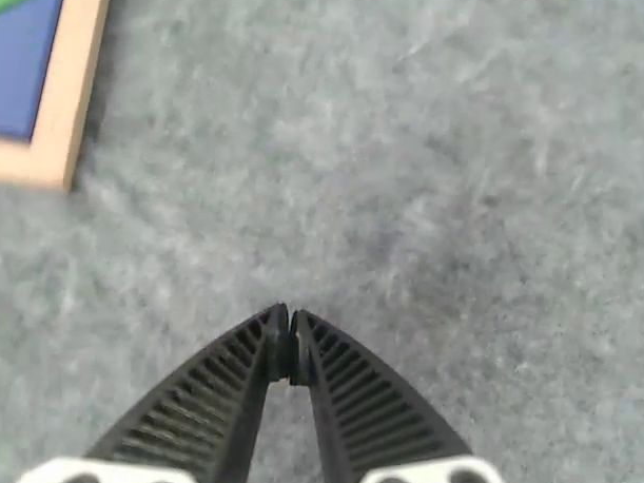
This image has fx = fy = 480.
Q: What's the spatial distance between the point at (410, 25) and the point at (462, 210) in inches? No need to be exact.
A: Roughly 3 inches.
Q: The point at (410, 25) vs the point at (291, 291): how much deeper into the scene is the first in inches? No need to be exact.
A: Roughly 1 inch.
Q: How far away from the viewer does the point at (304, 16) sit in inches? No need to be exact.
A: Roughly 6 inches.
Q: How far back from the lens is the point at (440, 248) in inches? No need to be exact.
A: Roughly 6 inches.
